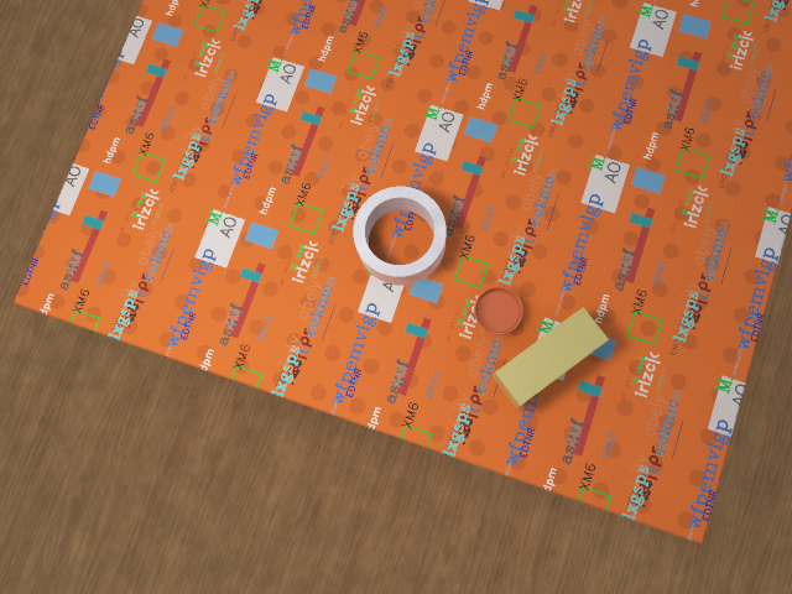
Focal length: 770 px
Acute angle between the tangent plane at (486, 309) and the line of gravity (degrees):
90 degrees
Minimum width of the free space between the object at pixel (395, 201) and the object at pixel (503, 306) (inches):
2.3 in
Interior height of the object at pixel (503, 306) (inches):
0.5 in
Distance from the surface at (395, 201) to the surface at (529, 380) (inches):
9.6 in
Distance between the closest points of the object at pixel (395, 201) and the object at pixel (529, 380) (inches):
5.2 in
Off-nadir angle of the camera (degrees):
11 degrees
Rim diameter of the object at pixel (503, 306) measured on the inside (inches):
2.0 in
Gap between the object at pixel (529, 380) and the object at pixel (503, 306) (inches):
1.0 in
